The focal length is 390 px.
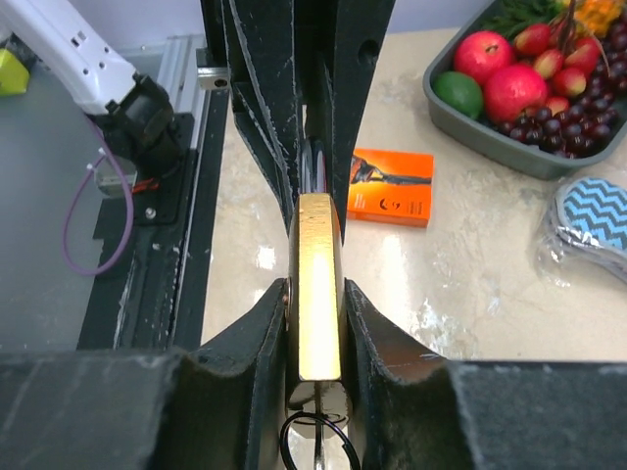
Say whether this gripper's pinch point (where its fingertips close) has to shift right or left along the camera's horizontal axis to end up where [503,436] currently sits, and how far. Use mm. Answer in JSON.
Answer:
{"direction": "right", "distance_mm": 16}

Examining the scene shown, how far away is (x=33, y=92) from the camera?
66.9 cm

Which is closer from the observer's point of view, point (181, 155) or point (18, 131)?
point (181, 155)

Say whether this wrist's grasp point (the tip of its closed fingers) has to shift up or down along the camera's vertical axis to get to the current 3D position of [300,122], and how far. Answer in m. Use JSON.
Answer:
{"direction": "up", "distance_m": 0.061}

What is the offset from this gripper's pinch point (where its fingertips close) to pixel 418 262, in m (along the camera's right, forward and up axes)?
(0.121, 0.324, -0.009)

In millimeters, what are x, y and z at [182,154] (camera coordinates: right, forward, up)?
(-204, 566, 128)

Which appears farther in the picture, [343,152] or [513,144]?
[513,144]

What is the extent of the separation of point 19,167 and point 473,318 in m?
0.696

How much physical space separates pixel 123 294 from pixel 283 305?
0.440 metres

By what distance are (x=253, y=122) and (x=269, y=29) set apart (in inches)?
2.23

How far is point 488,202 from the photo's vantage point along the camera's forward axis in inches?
19.73

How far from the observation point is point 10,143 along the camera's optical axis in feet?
2.038

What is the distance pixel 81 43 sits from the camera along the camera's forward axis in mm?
389

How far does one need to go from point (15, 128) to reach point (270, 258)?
1.679 feet

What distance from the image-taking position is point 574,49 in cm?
51.3

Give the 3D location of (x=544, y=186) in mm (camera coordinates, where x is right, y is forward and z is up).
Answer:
(293, 503, 72)

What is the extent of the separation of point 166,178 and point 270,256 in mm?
199

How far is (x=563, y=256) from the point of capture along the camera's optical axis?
425mm

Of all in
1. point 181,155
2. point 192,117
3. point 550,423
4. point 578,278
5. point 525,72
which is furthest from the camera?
point 192,117

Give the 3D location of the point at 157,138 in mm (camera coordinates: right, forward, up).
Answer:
(-215, 502, 134)

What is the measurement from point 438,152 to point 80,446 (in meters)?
0.563

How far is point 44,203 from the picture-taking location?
560mm

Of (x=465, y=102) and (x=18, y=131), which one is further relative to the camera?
(x=18, y=131)

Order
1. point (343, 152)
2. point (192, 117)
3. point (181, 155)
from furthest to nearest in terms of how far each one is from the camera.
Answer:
point (192, 117) > point (181, 155) > point (343, 152)

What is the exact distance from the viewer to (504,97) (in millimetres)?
499

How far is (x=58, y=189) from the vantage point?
569 millimetres

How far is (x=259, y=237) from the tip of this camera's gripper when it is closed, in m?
0.370
